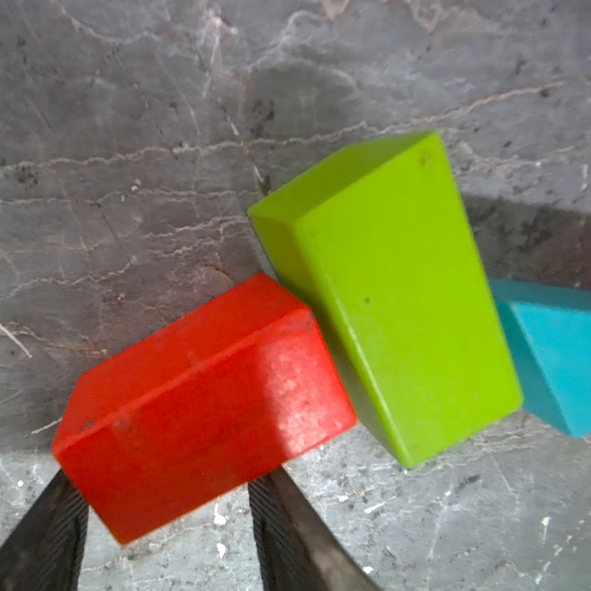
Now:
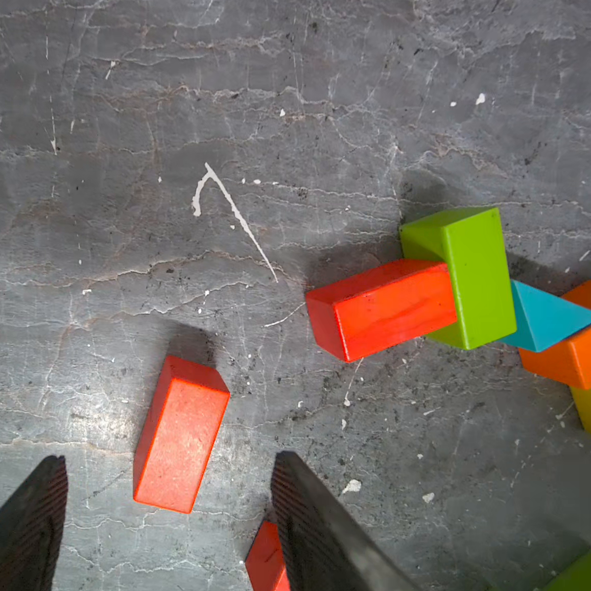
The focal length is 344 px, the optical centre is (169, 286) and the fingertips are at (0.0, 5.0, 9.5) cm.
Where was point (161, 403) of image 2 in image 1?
out of view
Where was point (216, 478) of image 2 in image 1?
out of view
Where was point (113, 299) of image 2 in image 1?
out of view
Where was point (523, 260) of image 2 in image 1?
[549, 212]
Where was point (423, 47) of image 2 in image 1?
out of view
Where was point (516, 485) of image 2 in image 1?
[545, 579]
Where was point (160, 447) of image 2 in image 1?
out of view
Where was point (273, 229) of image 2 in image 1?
out of view
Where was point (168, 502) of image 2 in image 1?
out of view
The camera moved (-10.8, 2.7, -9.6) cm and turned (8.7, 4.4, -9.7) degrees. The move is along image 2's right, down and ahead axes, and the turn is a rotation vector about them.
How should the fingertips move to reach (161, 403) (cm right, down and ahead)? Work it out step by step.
Same point in image 1: out of view, so can't triangulate
Depth ≈ 16.1 cm
Right of the camera ≈ -0.4 cm
Down from the camera ≈ 5.2 cm
Offset = (right, down, depth) − fingertips = (-0.4, 5.2, 16.1) − (0.0, 5.0, 9.5) = (-0.4, 0.2, 6.6) cm
Would closing now pinch that exact spot? no
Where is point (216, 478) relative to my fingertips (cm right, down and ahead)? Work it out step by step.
Same point in image 1: out of view, so can't triangulate
Depth ≈ 19.6 cm
Right of the camera ≈ 2.7 cm
Down from the camera ≈ 10.3 cm
Offset = (right, down, depth) − fingertips = (2.7, 10.3, 19.6) − (0.0, 5.0, 9.5) = (2.7, 5.3, 10.1) cm
Would closing now pinch that exact spot? no
